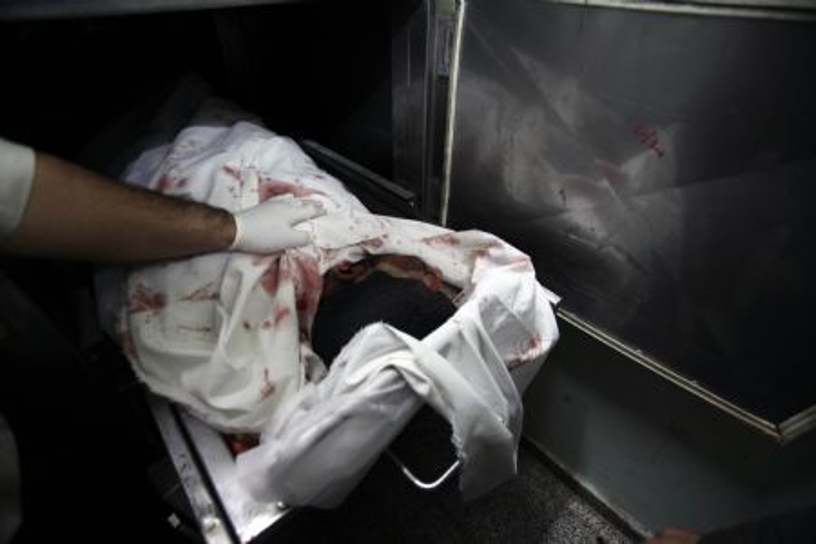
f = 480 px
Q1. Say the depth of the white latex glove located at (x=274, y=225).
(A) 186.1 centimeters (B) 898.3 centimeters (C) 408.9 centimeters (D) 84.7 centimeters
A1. D

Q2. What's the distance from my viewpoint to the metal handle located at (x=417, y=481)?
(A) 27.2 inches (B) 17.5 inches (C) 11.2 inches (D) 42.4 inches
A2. A

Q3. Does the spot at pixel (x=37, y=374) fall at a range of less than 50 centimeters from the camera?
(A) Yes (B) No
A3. B

